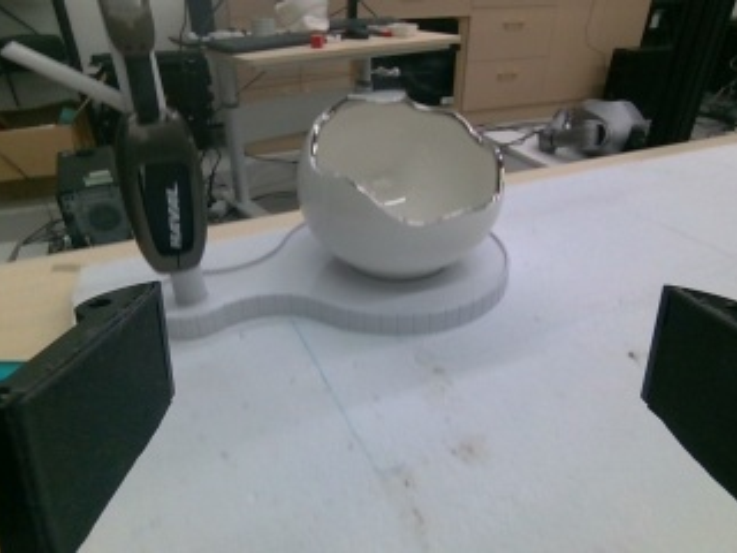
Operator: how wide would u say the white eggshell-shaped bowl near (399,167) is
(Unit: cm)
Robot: approximately 12.6cm
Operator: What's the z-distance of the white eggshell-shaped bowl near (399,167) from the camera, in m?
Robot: approximately 0.371m
